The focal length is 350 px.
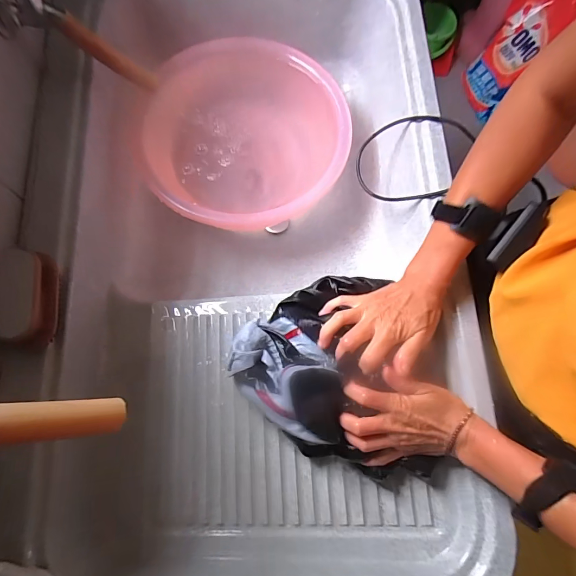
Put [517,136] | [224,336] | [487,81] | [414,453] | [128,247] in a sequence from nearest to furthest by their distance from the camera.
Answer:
[517,136] → [414,453] → [224,336] → [128,247] → [487,81]

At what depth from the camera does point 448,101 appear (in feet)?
5.578

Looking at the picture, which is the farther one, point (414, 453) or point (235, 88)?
point (235, 88)

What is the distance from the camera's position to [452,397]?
0.379 meters

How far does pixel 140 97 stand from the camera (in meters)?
0.578

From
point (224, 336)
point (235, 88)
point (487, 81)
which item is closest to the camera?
point (224, 336)

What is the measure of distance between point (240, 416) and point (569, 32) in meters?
0.486

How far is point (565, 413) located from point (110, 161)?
683 millimetres

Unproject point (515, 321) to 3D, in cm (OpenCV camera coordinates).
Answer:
(23.2, 3.6, 37.6)

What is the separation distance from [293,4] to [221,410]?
2.184ft

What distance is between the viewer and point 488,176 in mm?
360

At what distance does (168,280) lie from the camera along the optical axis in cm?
59.1

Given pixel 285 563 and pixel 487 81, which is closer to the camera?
pixel 285 563

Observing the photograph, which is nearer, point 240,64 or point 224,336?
point 224,336

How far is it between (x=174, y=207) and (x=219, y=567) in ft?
1.586

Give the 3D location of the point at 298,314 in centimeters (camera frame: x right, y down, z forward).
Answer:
(1.1, 3.5, 45.0)

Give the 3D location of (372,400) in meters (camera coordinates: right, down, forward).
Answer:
(0.087, 0.118, 0.368)

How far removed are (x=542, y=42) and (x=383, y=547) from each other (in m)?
1.716

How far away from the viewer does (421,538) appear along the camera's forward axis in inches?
15.69

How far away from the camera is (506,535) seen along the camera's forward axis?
1.213 feet

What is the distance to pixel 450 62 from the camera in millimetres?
1637

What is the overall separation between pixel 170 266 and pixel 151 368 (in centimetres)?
20.0

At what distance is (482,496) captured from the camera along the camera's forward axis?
1.261ft
